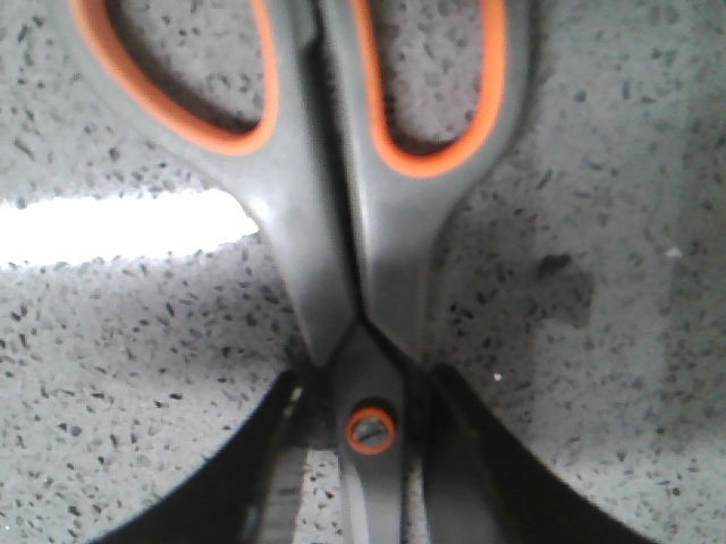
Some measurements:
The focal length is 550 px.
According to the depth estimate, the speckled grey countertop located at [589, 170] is 11.0 centimetres from the camera.
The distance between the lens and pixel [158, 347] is 12.1 centimetres.
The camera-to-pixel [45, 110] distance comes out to 10.6 centimetres.
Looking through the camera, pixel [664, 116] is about 10.7 centimetres away.
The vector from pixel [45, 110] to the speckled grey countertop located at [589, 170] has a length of 10.5 centimetres.
